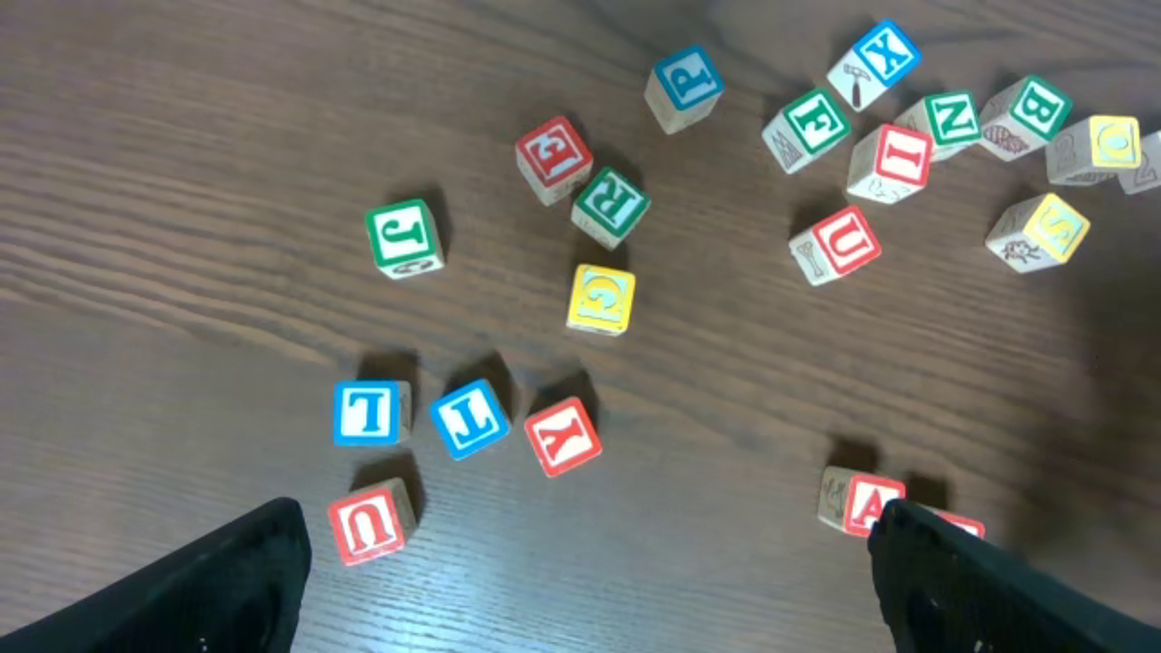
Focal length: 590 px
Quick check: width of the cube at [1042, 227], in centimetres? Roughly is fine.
4cm
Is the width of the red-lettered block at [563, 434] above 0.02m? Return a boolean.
true
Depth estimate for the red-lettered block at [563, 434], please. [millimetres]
286mm
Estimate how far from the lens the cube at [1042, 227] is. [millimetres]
315mm
